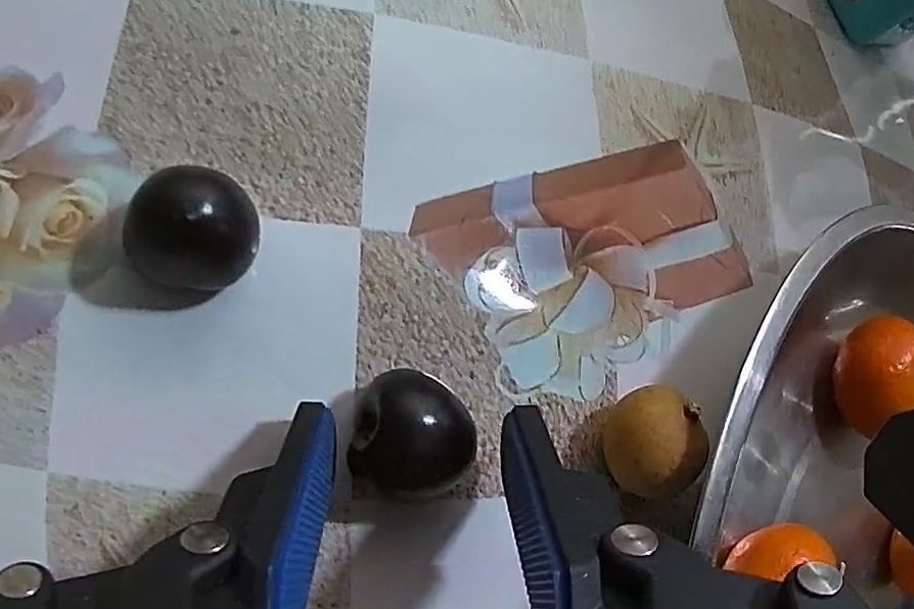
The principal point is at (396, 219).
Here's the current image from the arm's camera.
Query: What is the camera-relative position of the dark plum, in cm, with the axes x right, y down, z forward?
Result: 0.0, 3.3, 11.5
